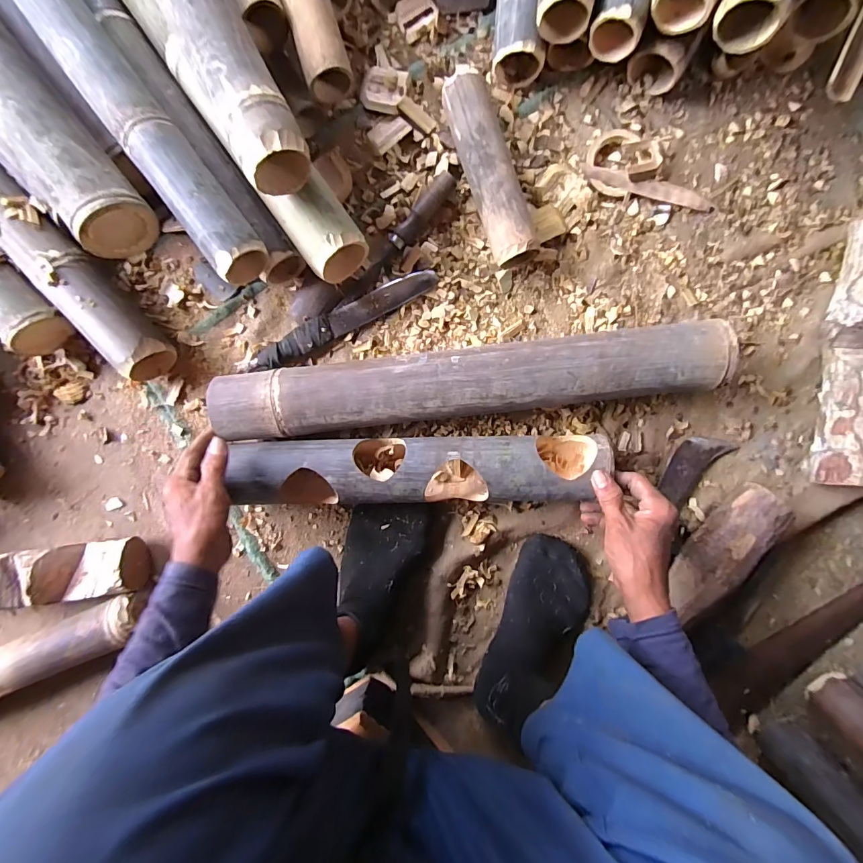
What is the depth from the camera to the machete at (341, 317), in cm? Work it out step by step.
Edge pixels: (244, 371), (437, 274)
True span parallel to the image plane ≈ 28.6 cm
Span in pixels = √((437 − 244)² + (371 − 274)²) = 216 px
Focal length ≈ 420 px
Distance = focal length × true span / span in pixels = 420 × 28.6 / 216 = 55.6 cm
